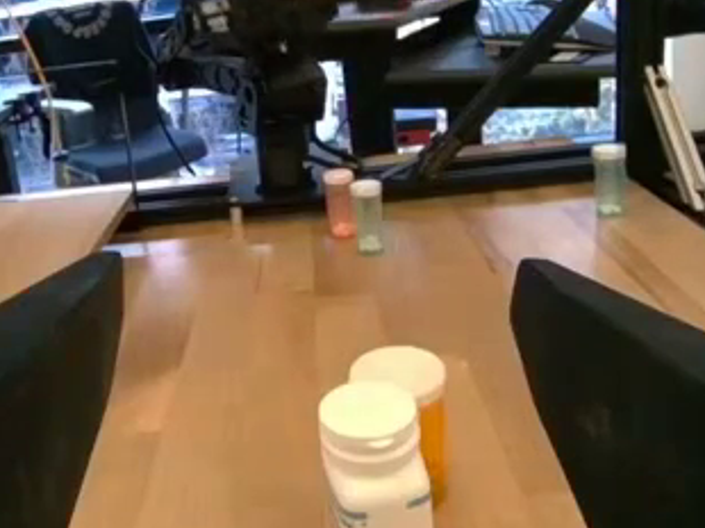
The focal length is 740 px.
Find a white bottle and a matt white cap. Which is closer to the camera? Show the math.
White bottle: pixel (380, 520), depth: about 27.9 cm
Matt white cap: pixel (401, 365), depth: about 35.0 cm
Compare the depths: 27.9 < 35.0
Closer to the camera: white bottle
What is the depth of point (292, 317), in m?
0.551
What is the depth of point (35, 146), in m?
2.739
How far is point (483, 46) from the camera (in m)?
1.228
